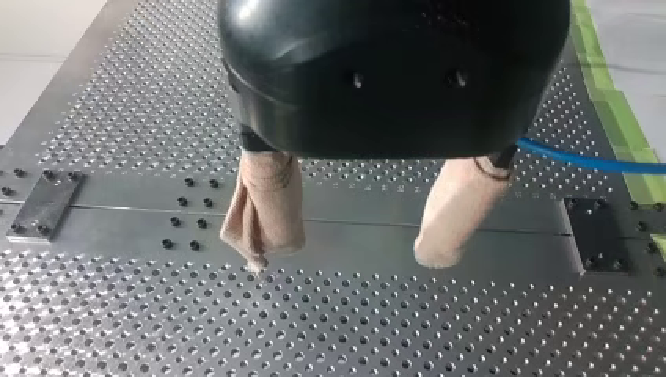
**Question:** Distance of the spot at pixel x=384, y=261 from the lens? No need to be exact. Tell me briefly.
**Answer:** Approximately 51 cm.

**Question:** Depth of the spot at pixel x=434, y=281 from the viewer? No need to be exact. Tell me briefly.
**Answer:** Somewhere near 50 cm.

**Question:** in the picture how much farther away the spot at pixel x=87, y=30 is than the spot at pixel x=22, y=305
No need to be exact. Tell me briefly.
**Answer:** Approximately 30 cm.

